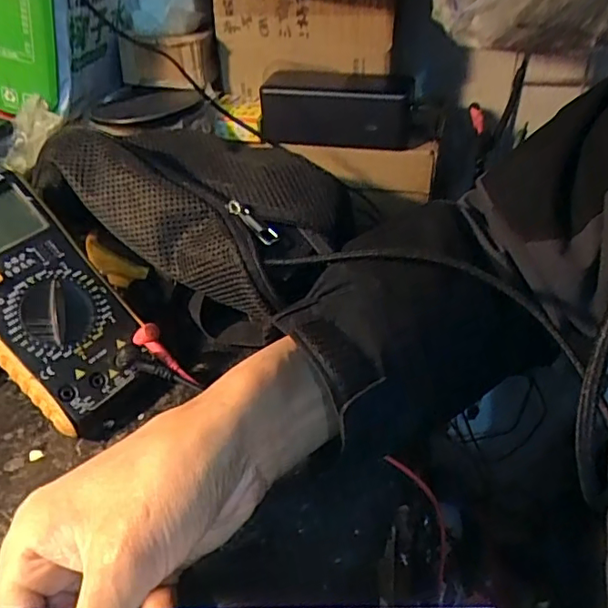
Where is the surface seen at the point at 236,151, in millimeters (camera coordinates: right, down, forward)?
(-51, -115, 415)

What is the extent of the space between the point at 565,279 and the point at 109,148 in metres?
0.307

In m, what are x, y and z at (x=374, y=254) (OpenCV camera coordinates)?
(0.040, -0.028, 0.315)

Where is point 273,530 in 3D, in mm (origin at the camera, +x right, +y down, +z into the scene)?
(-16, 118, 287)

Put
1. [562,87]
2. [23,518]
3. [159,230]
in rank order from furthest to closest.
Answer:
1. [562,87]
2. [159,230]
3. [23,518]

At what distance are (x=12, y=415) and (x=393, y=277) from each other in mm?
263

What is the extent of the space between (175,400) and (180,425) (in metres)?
0.139

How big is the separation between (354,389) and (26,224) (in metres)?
0.240

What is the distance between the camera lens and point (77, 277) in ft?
1.174

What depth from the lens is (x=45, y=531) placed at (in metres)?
0.217

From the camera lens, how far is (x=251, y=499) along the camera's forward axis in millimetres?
246

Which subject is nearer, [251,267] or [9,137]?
[251,267]

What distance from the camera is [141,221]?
0.357m

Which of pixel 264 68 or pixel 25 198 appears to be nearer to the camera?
pixel 25 198

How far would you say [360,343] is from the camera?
281 millimetres

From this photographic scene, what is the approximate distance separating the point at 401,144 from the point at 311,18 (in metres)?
0.132

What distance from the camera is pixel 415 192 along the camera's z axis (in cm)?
49.9

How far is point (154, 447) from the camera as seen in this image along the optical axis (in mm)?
222

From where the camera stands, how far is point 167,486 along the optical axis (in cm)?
20.9

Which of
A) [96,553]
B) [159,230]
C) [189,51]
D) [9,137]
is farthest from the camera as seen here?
[189,51]

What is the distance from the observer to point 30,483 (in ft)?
1.040

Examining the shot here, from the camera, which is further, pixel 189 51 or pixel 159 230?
pixel 189 51

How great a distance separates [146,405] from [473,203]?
267 mm
